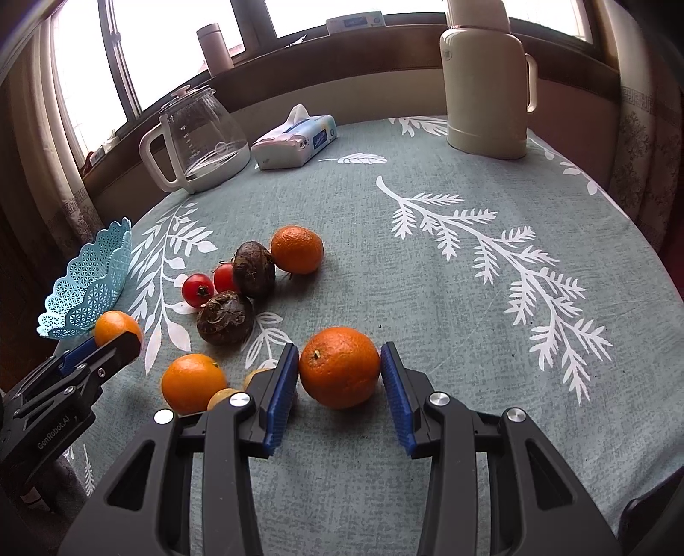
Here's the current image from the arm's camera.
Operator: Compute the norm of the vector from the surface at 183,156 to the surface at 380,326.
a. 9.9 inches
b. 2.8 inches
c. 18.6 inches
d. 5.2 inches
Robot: c
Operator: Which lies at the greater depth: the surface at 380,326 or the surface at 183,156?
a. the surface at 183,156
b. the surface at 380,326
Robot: a
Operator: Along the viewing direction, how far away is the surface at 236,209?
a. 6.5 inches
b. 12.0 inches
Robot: b
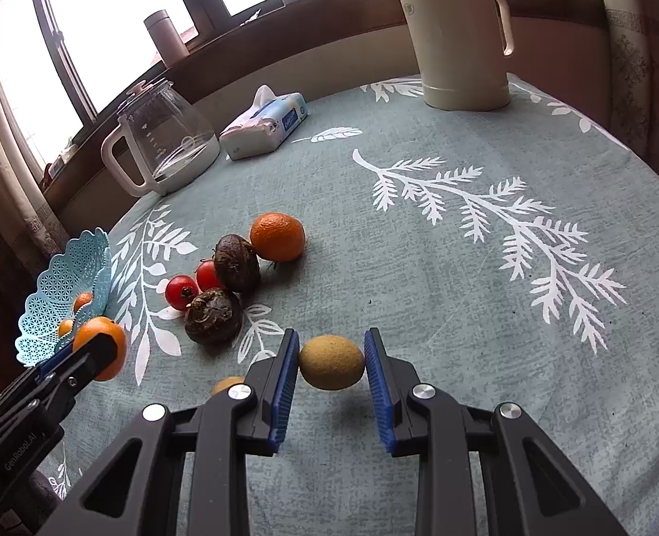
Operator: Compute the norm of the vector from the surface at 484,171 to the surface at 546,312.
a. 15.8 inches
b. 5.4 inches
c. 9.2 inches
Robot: b
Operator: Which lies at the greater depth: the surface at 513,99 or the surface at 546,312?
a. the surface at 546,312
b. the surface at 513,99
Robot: b
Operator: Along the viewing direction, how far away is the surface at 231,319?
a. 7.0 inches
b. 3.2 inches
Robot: a
